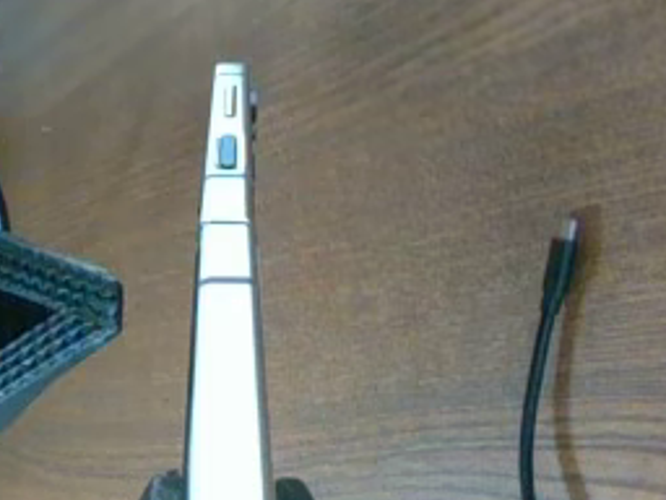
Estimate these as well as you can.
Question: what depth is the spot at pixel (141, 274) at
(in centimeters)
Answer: 50.7 cm

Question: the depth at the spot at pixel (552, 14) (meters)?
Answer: 0.302 m

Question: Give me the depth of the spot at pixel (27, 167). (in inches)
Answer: 25.4 in

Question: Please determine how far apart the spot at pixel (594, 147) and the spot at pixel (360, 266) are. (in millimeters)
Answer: 116 mm

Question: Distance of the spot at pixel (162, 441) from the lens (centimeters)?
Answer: 48.2 cm

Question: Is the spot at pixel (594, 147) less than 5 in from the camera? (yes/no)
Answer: no

